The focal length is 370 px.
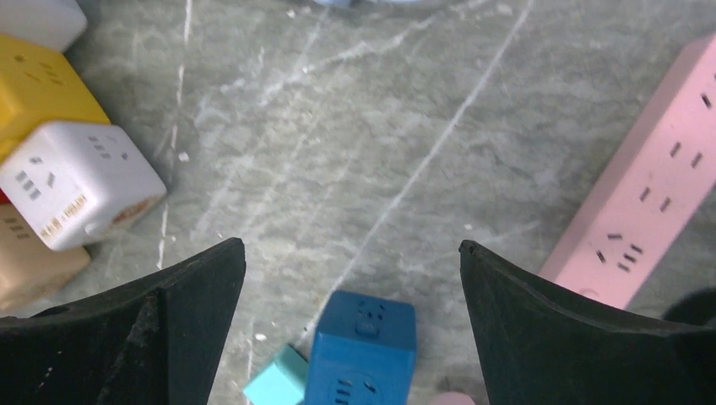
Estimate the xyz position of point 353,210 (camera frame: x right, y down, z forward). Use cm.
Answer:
(-0.8, 0.7, 25.1)

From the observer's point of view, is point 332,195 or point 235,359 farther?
point 235,359

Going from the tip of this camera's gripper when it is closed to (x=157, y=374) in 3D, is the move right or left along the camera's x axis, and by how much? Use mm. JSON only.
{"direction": "left", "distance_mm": 44}

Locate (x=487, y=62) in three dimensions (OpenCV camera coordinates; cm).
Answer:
(7.6, -8.6, 22.7)

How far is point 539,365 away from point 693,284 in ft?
0.771

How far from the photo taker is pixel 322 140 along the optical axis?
0.246 metres

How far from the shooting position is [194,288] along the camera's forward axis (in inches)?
4.19

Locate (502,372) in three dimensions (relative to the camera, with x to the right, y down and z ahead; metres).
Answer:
(0.039, 0.048, 0.102)

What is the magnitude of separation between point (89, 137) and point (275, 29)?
0.132 m

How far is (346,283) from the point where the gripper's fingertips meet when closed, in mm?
118

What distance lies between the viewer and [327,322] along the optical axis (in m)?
0.216

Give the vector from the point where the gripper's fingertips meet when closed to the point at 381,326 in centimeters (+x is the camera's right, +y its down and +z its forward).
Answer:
(1.6, 5.7, 7.1)

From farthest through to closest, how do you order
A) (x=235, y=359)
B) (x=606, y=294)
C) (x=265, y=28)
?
(x=235, y=359)
(x=265, y=28)
(x=606, y=294)

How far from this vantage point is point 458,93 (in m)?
0.232

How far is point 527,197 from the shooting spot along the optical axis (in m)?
0.238

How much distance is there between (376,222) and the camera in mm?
251

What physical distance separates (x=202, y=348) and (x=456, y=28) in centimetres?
21.8

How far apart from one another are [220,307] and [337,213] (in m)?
0.134

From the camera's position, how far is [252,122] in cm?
24.8

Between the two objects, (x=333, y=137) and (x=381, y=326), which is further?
(x=333, y=137)

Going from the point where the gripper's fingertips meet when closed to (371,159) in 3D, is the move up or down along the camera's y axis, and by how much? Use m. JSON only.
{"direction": "up", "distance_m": 0.046}

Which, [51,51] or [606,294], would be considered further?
[51,51]

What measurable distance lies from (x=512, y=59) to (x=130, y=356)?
0.779 ft

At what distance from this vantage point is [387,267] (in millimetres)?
255

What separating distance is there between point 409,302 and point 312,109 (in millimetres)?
148

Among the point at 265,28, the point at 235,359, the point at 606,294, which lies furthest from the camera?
the point at 235,359

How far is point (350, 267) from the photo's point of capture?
258mm
